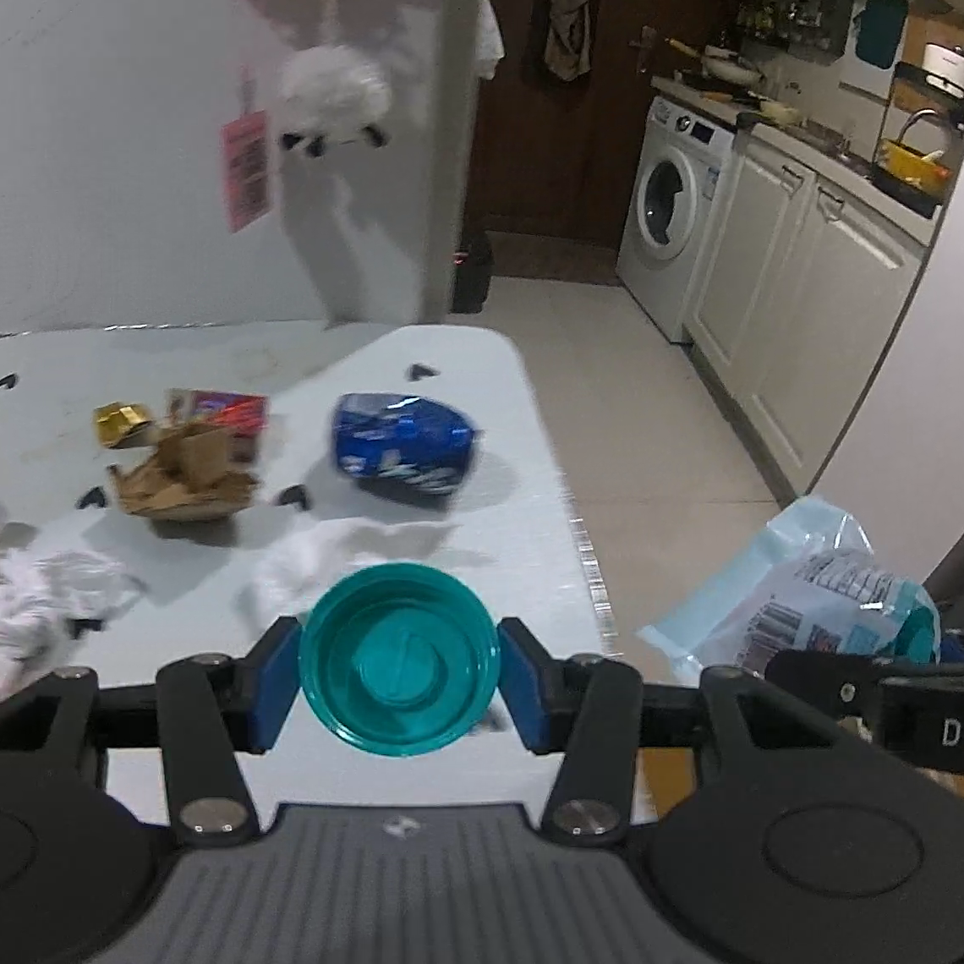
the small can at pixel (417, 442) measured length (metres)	0.101
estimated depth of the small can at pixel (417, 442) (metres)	0.435
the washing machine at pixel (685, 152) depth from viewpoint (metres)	1.825
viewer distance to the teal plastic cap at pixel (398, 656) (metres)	0.145
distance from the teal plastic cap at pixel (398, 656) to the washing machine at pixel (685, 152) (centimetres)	230.2
